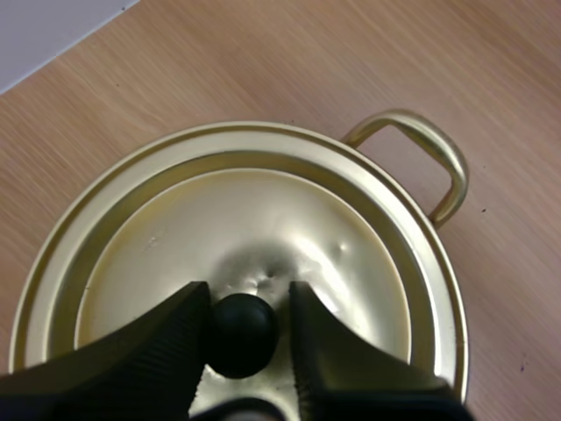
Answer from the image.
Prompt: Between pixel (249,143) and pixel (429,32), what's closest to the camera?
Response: pixel (249,143)

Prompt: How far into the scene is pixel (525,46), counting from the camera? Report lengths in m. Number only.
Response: 0.234

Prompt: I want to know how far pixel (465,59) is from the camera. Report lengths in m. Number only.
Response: 0.230

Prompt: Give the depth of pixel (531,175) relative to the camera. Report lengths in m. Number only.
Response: 0.217

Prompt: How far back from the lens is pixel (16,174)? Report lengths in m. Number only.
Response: 0.205

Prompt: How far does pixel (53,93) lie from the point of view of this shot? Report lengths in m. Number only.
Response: 0.215

